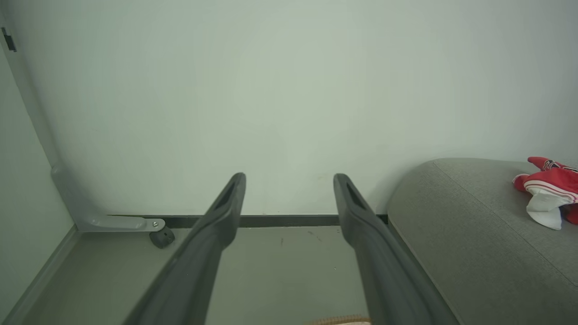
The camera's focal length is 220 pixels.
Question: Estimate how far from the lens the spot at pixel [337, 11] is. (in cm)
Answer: approx. 41.9 centimetres

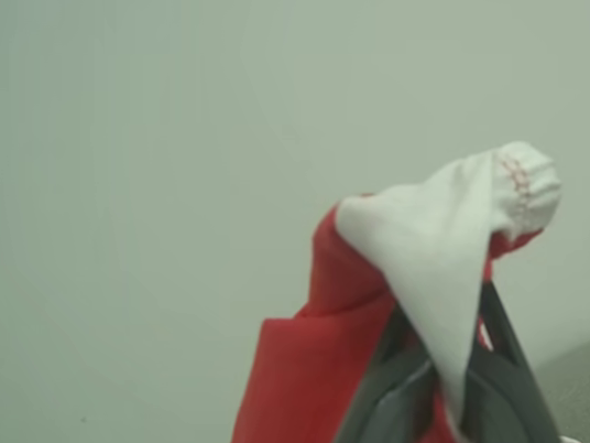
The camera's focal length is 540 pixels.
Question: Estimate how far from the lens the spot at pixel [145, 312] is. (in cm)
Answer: approx. 46.8 centimetres

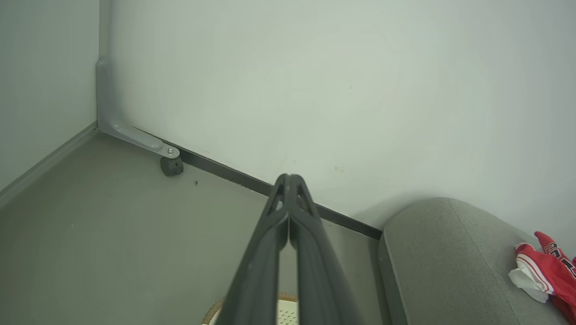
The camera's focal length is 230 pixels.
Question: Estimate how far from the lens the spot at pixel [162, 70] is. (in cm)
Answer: approx. 51.5 centimetres

